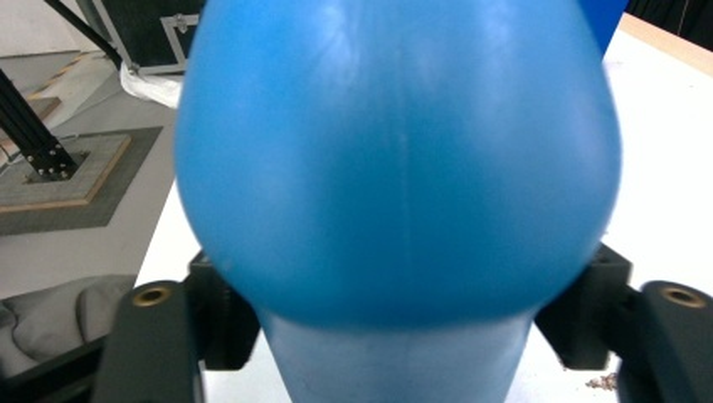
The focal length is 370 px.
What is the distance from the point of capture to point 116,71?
81.77 inches

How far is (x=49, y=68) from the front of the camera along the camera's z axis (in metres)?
2.198

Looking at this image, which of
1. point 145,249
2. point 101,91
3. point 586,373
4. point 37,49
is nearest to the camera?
point 586,373

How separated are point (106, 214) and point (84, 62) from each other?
1548 mm

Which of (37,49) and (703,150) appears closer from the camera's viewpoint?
(703,150)

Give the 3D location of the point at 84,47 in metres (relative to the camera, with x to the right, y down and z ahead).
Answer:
(-1.775, -1.006, 2.375)

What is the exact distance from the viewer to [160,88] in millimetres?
1732

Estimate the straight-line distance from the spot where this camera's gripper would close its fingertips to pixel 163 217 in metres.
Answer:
0.212

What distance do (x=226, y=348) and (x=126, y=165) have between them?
1612 millimetres

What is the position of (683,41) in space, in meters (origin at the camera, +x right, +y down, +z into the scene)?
(0.415, -0.203, 0.461)

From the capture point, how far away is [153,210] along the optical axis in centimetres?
122.7

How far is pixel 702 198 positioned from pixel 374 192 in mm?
299

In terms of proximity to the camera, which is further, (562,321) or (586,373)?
(586,373)

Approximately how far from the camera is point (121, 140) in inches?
59.55

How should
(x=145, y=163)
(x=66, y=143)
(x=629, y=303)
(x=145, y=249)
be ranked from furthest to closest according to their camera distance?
1. (x=66, y=143)
2. (x=145, y=163)
3. (x=145, y=249)
4. (x=629, y=303)

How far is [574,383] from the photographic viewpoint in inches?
6.44

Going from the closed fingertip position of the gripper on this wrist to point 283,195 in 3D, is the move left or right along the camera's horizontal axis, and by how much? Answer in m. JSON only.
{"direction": "left", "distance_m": 0.018}

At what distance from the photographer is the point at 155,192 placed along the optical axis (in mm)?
1291

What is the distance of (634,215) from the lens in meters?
0.233

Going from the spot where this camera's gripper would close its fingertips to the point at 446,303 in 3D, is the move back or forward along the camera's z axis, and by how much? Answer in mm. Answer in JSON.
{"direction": "back", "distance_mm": 65}

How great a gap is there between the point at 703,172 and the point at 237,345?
329 millimetres

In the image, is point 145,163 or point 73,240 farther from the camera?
point 145,163

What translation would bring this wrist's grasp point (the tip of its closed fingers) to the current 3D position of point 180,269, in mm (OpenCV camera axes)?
(-119, 36, 116)

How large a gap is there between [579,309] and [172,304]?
0.252ft

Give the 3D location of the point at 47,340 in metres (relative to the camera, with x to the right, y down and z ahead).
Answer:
(-0.233, 0.106, 0.275)

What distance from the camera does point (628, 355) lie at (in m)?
0.067

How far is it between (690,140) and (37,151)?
1.717 metres
